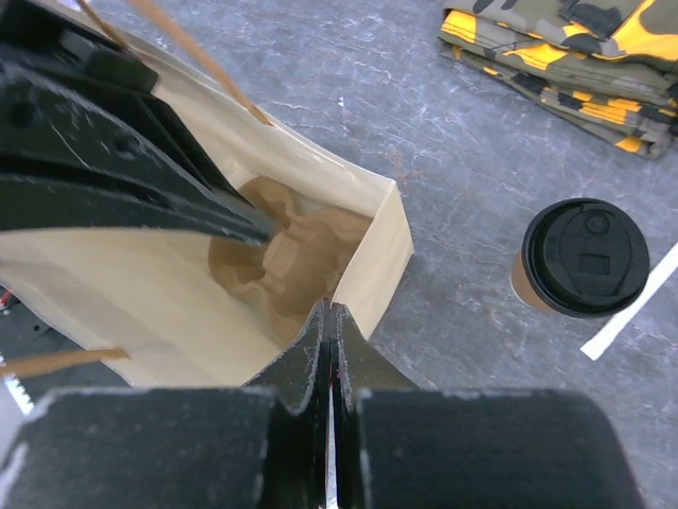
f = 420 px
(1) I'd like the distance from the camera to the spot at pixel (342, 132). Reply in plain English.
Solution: The spot at pixel (342, 132) appears at a camera distance of 45.7 centimetres.
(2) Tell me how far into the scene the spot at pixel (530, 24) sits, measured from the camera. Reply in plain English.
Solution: The estimated depth of the spot at pixel (530, 24) from the camera is 40.9 centimetres.
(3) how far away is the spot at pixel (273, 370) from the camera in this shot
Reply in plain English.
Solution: The spot at pixel (273, 370) appears at a camera distance of 8.8 centimetres.
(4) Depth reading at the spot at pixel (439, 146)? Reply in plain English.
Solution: From the lens, the spot at pixel (439, 146) is about 43.9 centimetres away.
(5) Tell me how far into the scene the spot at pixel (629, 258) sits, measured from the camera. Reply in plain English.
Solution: The estimated depth of the spot at pixel (629, 258) from the camera is 28.9 centimetres.
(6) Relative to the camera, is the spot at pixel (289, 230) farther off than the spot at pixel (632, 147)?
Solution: No
